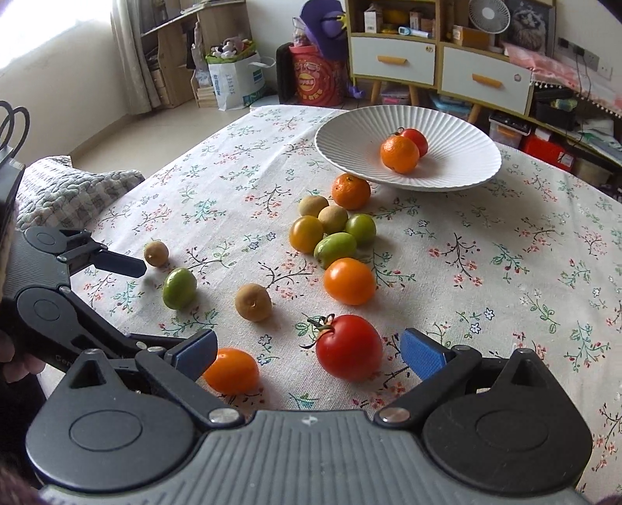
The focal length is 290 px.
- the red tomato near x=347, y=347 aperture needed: 1.5 in.
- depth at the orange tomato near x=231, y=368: 6.2 in.
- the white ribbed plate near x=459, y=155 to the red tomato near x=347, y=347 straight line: 10.6 in.
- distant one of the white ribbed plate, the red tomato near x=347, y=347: The white ribbed plate.
